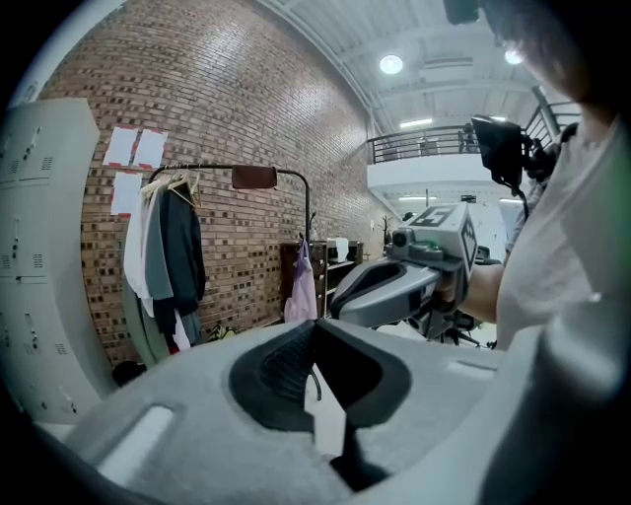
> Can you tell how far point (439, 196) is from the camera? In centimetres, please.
365.8cm.
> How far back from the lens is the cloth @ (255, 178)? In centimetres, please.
80.3cm.
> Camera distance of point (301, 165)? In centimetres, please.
184.9cm.
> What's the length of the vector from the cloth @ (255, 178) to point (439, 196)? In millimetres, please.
5155mm.
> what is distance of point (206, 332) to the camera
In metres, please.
1.085m.
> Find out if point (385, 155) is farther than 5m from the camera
No.
